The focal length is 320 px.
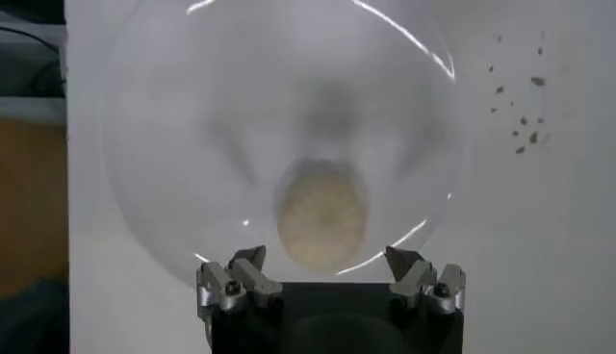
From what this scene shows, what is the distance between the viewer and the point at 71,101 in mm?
279

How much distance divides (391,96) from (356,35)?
0.07 m

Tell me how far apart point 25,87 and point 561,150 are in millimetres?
1050

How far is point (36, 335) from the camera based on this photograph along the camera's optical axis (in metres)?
0.83

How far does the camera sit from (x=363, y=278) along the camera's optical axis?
0.31m

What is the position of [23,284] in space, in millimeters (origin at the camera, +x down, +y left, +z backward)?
(337, 916, -995)

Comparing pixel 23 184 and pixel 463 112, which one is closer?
pixel 463 112

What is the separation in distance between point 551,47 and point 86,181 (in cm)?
46.4

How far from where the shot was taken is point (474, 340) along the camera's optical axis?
1.062 feet

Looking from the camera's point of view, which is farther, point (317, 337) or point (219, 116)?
point (219, 116)

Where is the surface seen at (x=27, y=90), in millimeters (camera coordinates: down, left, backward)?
(-210, 682, -751)

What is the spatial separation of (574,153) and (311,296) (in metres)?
0.33

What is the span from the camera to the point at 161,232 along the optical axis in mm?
278

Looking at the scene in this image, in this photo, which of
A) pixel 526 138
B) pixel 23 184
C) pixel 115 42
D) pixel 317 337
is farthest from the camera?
pixel 23 184

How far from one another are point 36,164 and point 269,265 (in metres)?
1.07

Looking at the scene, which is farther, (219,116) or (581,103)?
(581,103)

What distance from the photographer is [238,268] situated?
17.0 cm

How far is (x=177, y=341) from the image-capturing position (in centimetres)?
29.7

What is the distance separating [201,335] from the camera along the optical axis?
0.980ft

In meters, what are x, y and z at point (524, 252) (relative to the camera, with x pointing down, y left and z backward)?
(0.077, -0.220, -0.323)

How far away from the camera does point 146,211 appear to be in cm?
27.6

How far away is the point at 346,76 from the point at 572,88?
23.1 centimetres

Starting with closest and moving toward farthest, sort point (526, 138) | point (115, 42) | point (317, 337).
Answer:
point (317, 337) → point (115, 42) → point (526, 138)
